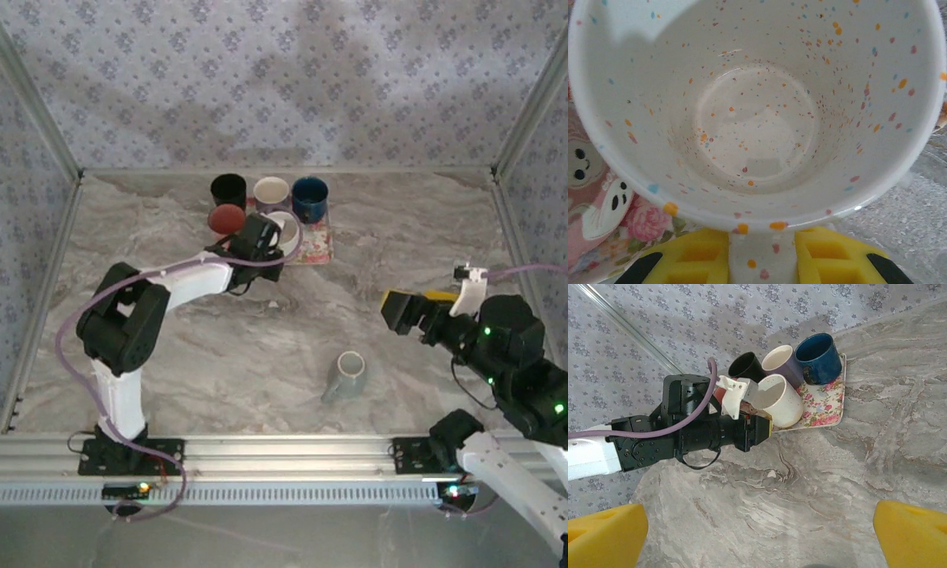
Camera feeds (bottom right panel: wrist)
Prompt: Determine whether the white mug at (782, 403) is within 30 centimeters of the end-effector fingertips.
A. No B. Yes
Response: A

